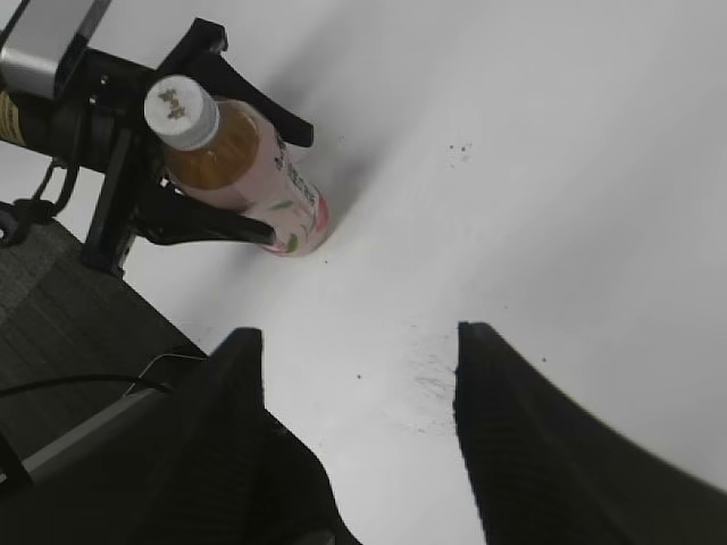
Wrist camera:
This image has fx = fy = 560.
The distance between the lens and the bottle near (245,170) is 11.3 inches.
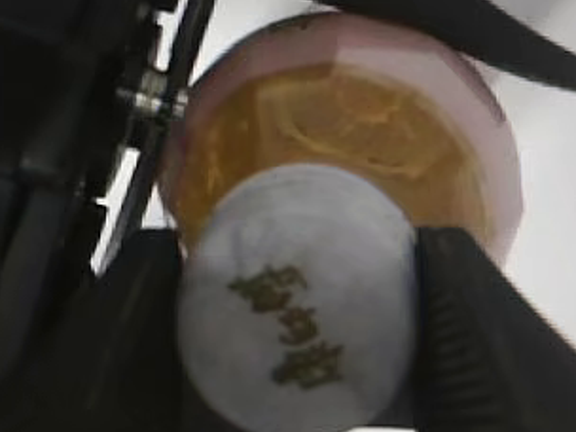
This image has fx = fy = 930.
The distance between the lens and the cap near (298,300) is 4.2 inches.
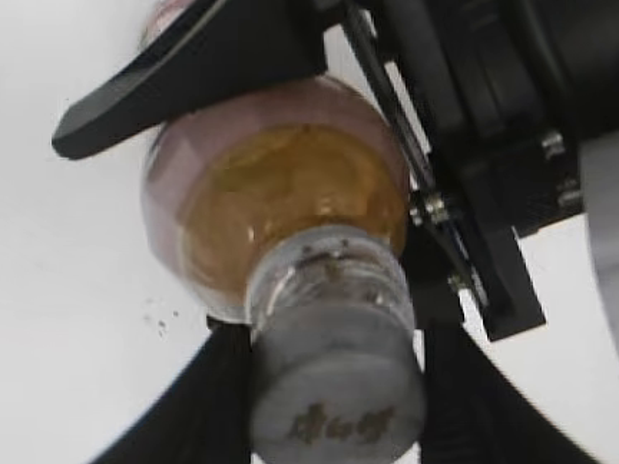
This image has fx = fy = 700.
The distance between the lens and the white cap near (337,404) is 4.2 inches.
